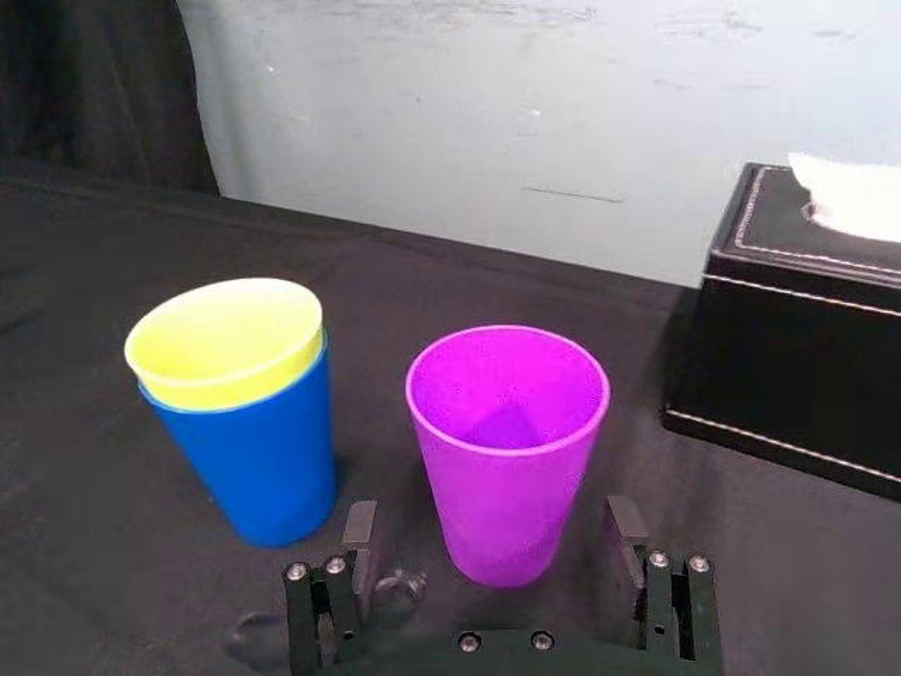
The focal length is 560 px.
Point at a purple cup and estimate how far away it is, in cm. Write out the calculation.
Position in the image: (508, 402)
Edge pixels: (490, 327), (553, 558)
Size in the image = √((553 - 490)² + (558 - 327)²) = 239 px
True size ≈ 8.7 cm
Distance = focal length · true size / size in the image = 560 · 8.7 / 239 = 20.4 cm
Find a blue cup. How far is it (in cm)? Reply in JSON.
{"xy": [261, 454], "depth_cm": 18.3}
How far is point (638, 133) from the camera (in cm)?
58.5
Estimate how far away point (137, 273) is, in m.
0.423
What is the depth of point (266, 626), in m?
0.195
